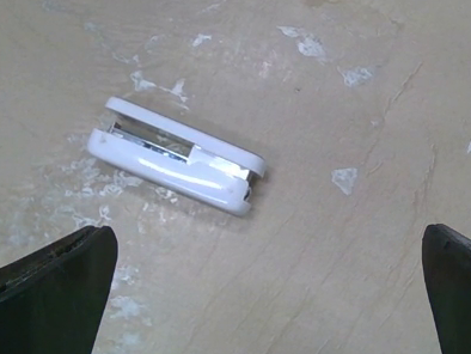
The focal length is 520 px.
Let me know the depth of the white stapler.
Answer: ~0.30 m
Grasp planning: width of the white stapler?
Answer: ~0.04 m
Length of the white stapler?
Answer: ~0.09 m
